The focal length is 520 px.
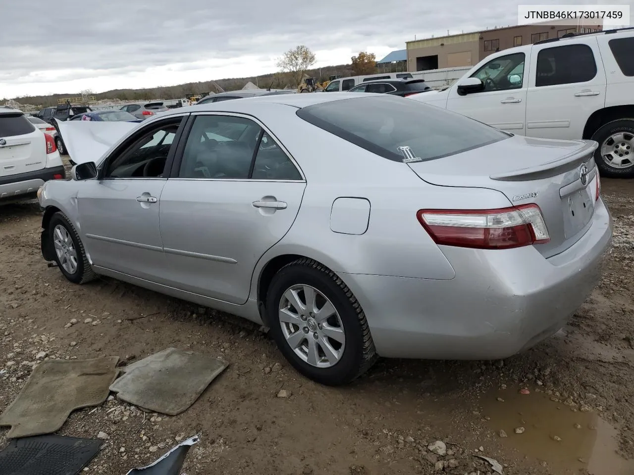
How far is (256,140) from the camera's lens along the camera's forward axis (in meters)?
3.09

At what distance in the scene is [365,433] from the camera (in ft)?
8.29

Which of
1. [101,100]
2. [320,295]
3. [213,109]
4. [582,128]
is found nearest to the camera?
[320,295]

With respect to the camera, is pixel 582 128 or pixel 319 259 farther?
pixel 582 128

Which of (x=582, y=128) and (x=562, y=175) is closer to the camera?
(x=562, y=175)

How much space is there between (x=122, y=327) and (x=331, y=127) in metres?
2.31

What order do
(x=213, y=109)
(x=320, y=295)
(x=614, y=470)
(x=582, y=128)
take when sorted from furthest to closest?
1. (x=582, y=128)
2. (x=213, y=109)
3. (x=320, y=295)
4. (x=614, y=470)

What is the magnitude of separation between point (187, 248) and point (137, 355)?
843 millimetres

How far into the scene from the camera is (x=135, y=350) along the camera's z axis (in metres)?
3.58

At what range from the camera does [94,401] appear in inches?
117

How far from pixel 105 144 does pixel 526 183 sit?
5277 millimetres

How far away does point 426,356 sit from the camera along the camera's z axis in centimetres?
251

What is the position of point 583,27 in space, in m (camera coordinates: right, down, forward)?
(19.84, -15.63, 38.59)

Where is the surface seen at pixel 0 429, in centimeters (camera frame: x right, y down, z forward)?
(-173, 105, 283)

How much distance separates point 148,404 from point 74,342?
4.02 feet

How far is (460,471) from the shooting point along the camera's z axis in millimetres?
2234

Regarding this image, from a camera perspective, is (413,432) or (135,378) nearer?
(413,432)

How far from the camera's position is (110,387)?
10.1ft

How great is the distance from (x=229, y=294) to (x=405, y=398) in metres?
1.22

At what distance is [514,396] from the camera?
2.71 m

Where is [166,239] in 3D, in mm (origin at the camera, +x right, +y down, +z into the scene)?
(-1004, 15, 3459)

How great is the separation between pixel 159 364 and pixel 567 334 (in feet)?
8.47

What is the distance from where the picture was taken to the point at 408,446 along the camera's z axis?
2.41 m
